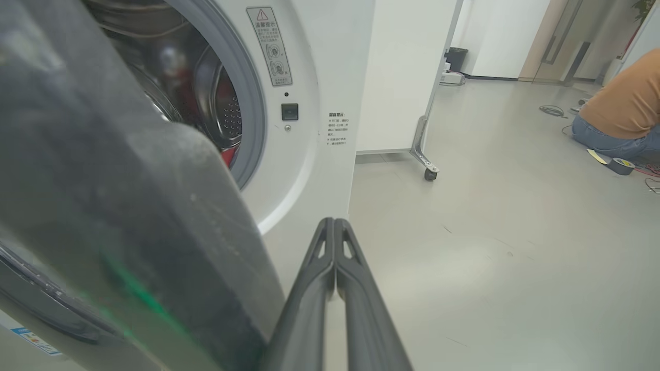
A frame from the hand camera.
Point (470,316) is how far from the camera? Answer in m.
I'd estimate 0.615 m.
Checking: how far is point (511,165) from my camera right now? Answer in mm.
Point (511,165) sits about 1272 mm away.
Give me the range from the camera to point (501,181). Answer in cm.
114.1 cm from the camera.
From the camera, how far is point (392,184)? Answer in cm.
Estimated at 105.6 cm.
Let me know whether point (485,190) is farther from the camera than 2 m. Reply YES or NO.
NO
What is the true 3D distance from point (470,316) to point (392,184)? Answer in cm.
About 56.9 cm, straight-line.
